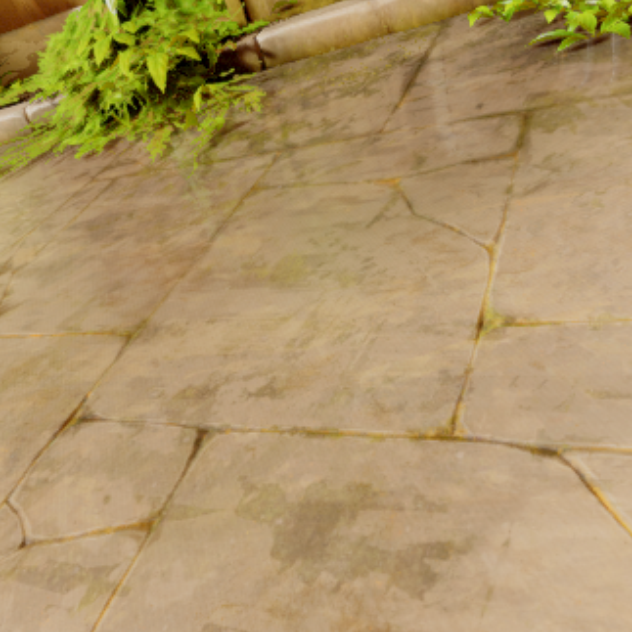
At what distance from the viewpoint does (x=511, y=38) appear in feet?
8.29

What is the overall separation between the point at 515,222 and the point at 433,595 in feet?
3.05

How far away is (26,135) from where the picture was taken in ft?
12.5

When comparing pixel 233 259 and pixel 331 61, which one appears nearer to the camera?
pixel 233 259

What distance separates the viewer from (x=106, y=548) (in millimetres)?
1051

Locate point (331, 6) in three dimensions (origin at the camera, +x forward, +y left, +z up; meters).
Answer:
(3.24, -0.08, 1.57)

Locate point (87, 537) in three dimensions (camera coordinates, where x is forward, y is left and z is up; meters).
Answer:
(1.09, 0.40, -0.39)

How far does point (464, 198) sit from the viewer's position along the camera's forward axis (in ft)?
5.33

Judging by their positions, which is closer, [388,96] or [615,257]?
[615,257]

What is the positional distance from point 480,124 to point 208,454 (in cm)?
137

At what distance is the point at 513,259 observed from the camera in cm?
135

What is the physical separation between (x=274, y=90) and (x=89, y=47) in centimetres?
163

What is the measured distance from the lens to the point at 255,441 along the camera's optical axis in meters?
1.15

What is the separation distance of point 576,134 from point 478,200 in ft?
1.24

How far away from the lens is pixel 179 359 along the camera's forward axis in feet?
4.73

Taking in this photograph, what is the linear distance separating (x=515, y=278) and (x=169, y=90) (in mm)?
2586

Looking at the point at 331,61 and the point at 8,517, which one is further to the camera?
the point at 331,61

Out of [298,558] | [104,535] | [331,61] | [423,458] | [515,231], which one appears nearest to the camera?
[298,558]

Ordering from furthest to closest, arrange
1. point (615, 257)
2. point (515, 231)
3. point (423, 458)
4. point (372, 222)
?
point (372, 222)
point (515, 231)
point (615, 257)
point (423, 458)

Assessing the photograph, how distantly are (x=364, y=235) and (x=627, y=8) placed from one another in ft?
5.22

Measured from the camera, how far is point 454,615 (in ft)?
2.58

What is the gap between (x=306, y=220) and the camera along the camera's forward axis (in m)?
1.81

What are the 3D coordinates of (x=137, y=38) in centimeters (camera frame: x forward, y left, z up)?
(352, 99, 154)
